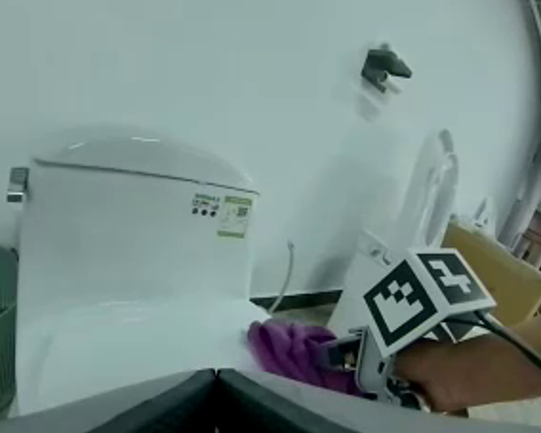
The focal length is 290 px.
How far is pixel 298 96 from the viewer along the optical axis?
35.08 inches

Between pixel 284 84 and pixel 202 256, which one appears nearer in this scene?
pixel 202 256

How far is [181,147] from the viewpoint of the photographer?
411 mm

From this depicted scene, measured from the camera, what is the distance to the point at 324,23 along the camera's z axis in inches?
32.83

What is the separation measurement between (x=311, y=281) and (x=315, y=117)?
2.519 ft

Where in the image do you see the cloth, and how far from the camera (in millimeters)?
[294, 351], 336 millimeters

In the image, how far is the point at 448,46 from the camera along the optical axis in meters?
1.304

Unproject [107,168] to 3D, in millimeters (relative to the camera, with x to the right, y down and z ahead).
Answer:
(-214, -66, 343)

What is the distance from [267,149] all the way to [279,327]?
65.1 centimetres

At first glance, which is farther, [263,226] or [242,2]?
[263,226]

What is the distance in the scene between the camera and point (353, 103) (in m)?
1.052

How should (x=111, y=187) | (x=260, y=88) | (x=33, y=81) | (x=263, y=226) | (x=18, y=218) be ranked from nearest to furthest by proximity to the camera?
(x=111, y=187) → (x=33, y=81) → (x=18, y=218) → (x=260, y=88) → (x=263, y=226)

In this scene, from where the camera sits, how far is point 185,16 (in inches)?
23.42

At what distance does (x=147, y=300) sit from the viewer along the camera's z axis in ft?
1.405

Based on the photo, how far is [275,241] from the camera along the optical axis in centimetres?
110.7

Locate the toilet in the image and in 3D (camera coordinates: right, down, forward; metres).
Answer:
[128, 271], at (-0.214, 0.084, 0.398)

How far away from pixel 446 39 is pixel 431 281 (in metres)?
1.608

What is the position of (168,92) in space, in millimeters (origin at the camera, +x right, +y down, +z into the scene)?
(-241, -308, 650)

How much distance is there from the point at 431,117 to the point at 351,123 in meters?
0.666
